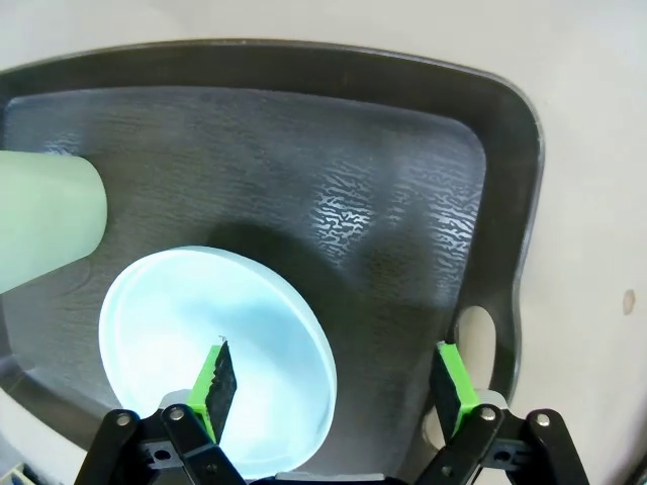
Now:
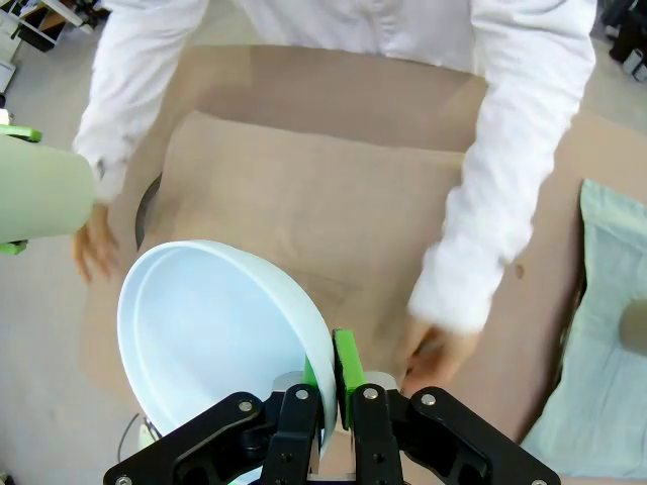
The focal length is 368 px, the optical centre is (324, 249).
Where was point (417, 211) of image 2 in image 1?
[425, 189]
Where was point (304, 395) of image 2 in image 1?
on the gripper
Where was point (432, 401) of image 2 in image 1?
on the gripper
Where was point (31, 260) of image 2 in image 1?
out of view
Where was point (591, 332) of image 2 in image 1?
out of view
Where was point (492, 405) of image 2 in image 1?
out of view
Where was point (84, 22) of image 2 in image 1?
out of view
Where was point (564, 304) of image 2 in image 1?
out of view
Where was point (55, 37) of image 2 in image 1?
out of view
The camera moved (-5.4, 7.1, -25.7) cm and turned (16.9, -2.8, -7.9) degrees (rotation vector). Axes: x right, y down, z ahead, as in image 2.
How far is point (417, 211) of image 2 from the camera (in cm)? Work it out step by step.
Match in image 1: (425, 189)
Lens distortion: small
Without the rotation = (425, 189) rotated by (-16.9, 2.8, 7.9) degrees = (445, 314)
Parallax in y = 314 - 211 = 103 px
Pixels from centre = 314 - 249 = 65 px
Depth = (focal length × move down - pixels from centre × move ahead) / parallax = (368 × 7.1 - 65 × (-25.7)) / 103 = (2612.8 - (-1670.5)) / 103 = 4283.3 / 103 = 41.6 cm
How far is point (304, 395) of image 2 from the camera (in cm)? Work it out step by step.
Match in image 1: it moves with the camera, so can't triangulate
Estimated depth ≈ 10.6 cm
